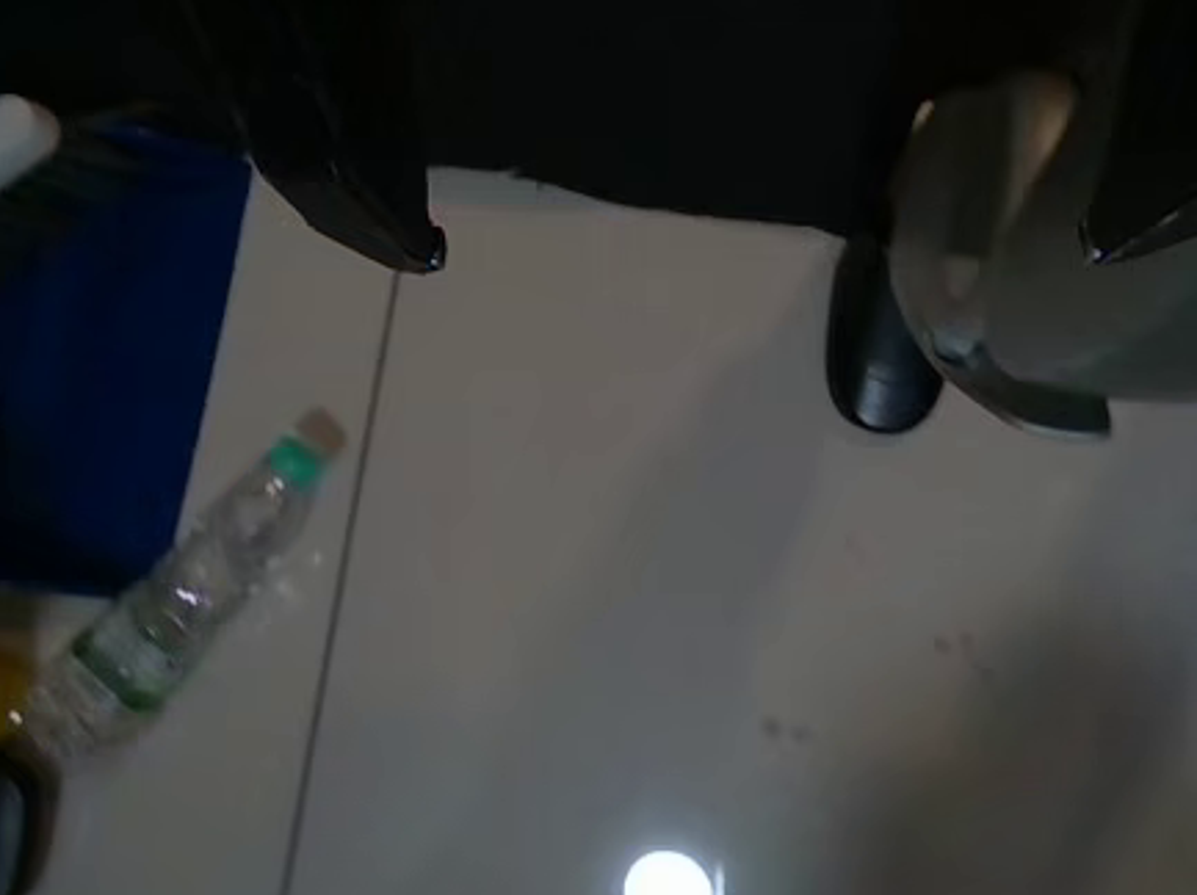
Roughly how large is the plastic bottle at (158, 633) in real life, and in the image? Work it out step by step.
Actual size ≈ 21.3 cm
Edge pixels: (41, 751), (330, 462)
Size in pixels = √((330 - 41)² + (751 - 462)²) = 409 px
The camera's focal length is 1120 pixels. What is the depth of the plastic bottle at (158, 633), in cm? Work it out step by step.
Depth = focal length × actual size / size in pixels = 1120 × 21.3 / 409 = 58.3 cm
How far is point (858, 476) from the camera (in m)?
0.618
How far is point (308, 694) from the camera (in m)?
0.615
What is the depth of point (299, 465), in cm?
61.4
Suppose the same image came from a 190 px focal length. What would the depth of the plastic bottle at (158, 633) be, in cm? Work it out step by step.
Depth = focal length × actual size / size in pixels = 190 × 21.3 / 409 = 9.9 cm
